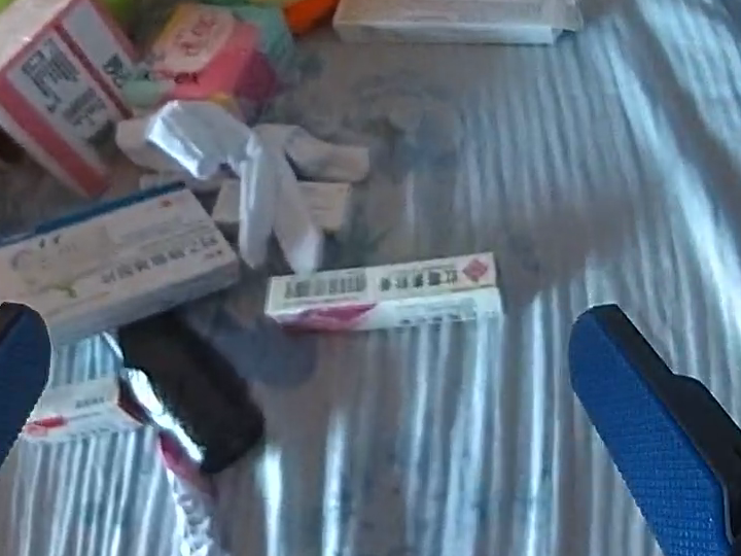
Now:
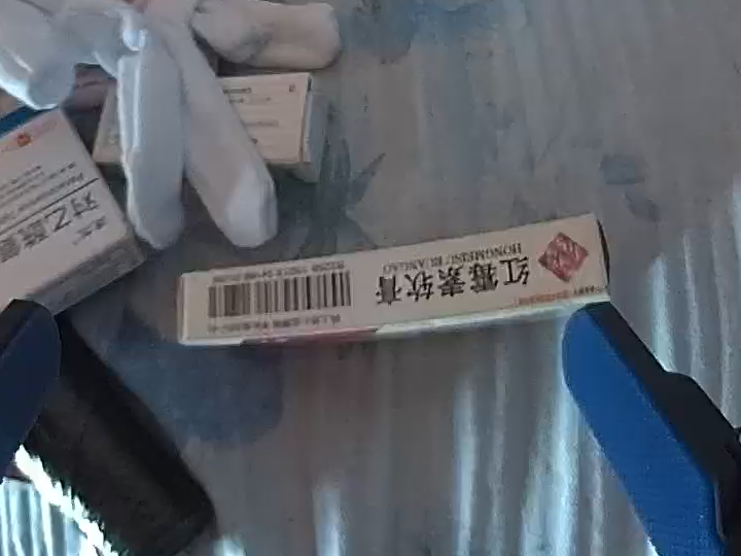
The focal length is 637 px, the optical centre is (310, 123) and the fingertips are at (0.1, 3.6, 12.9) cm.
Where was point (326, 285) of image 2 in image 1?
[353, 281]
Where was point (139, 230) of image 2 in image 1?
[244, 257]
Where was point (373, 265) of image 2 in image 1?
[379, 272]
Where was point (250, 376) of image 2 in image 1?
[296, 346]
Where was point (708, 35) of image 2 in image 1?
[581, 175]
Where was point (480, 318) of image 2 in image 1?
[431, 304]
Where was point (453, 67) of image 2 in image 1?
[432, 186]
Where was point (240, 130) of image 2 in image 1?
[307, 210]
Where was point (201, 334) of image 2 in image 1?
[279, 306]
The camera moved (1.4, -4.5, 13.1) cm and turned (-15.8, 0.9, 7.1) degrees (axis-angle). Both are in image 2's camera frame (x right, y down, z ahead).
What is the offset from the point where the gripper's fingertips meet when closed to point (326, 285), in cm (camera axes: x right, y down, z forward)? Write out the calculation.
Match in image 1: (353, 281)
Lens distortion: small
With the camera's turn undone = (353, 281) rotated by (15.8, -0.9, -7.1) degrees = (350, 97)
Parallax in y = 97 − 285 = -188 px
Pixels from centre = 97 − 123 = -26 px
Depth = (focal length × move down − pixels from centre × move ahead) ÷ parallax = (637 × (-4.5) − (-26) × 13.1) ÷ (-188) = (-2866.5 − (-340.6)) ÷ (-188) = -2525.9 ÷ (-188) = 13.4 cm
Right of the camera = (x − centre x) × depth ÷ focal length = (326 − 310) × 13.4 ÷ 637 = 0.3 cm
Down from the camera = (y − centre y) × depth ÷ focal length = (285 − 123) × 13.4 ÷ 637 = 3.4 cm
Offset = (right, down, depth) − fingertips = (0.3, 3.4, 13.4) − (0.1, 3.6, 12.9) = (0.2, -0.2, 0.5) cm
Between the fingers? maybe
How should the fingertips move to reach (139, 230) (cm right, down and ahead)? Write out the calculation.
Match in image 1: (244, 257)
Lens distortion: small
With the camera's turn undone = (244, 257) rotated by (15.8, -0.9, -7.1) degrees = (241, 87)
Parallax in y = 87 − 230 = -143 px
Pixels from centre = 87 − 123 = -36 px
Depth = (focal length × move down − pixels from centre × move ahead) ÷ parallax = (637 × (-4.5) − (-36) × 13.1) ÷ (-143) = (-2866.5 − (-471.6)) ÷ (-143) = -2394.9 ÷ (-143) = 16.7 cm
Right of the camera ≈ -4.7 cm
Down from the camera ≈ 2.9 cm
Offset = (right, down, depth) − fingertips = (-4.7, 2.9, 16.7) − (0.1, 3.6, 12.9) = (-4.8, -0.7, 3.8) cm
Between the fingers? no
